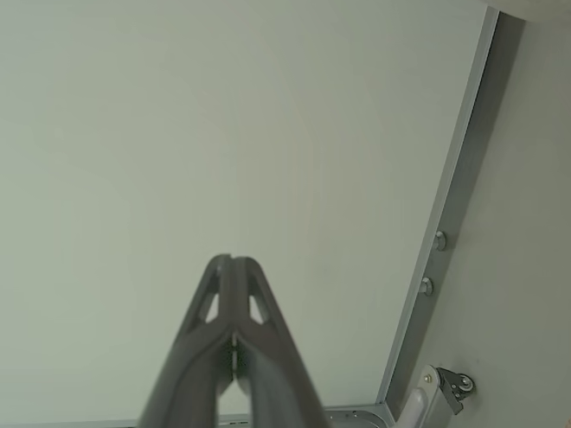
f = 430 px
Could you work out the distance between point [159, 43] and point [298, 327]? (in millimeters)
550 mm.
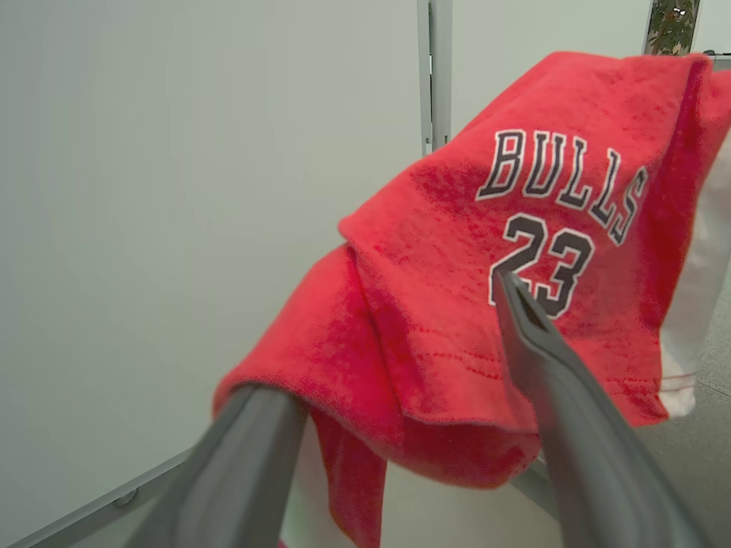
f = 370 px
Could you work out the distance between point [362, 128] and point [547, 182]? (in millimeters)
578 mm.
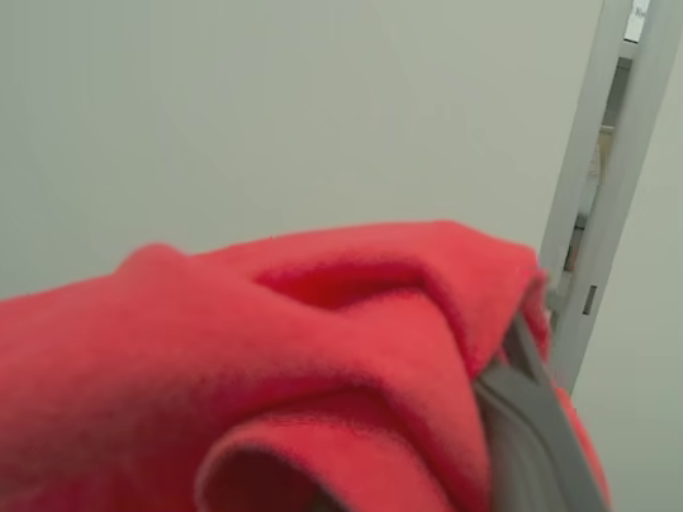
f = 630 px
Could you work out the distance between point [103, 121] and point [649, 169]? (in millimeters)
539 mm.
